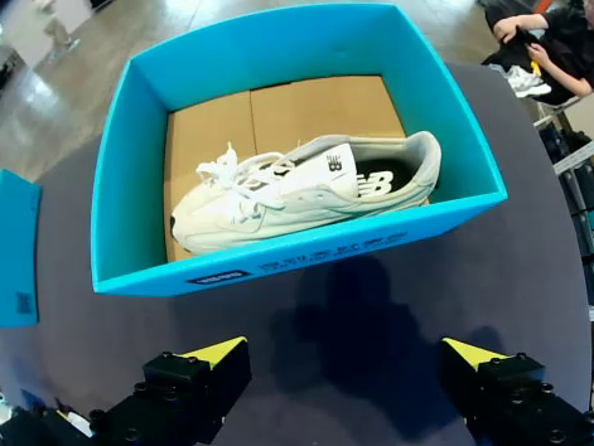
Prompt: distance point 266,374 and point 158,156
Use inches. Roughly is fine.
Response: 13 in.

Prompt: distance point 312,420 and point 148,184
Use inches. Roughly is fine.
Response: 14 in.

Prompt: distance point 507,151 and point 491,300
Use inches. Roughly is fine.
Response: 10 in.

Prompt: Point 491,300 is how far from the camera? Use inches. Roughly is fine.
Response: 11 in.

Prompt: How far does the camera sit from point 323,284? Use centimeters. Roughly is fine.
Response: 30 cm.

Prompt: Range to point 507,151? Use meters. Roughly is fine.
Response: 0.33 m.

